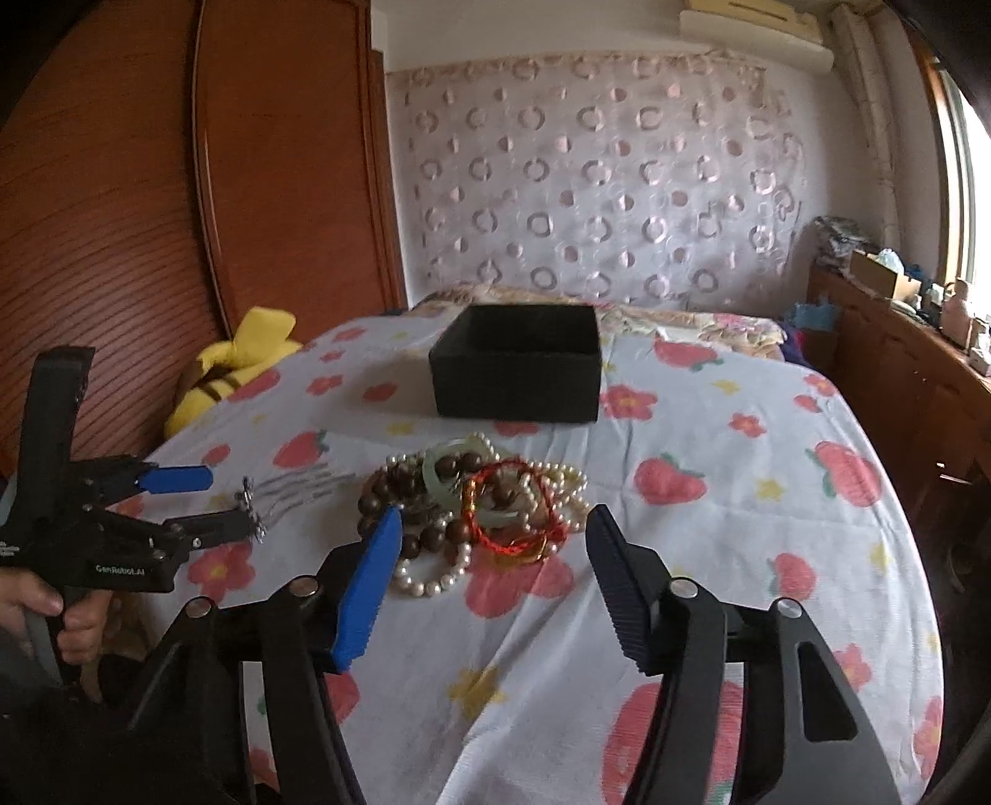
Would you mind estimating how wide the black box located at (503, 361) is, in inches?
Answer: Approx. 4.9 in.
What is the true 3D distance from the yellow plush located at (259, 345) to the black box located at (503, 361), in inches?
Answer: Approx. 25.1 in.
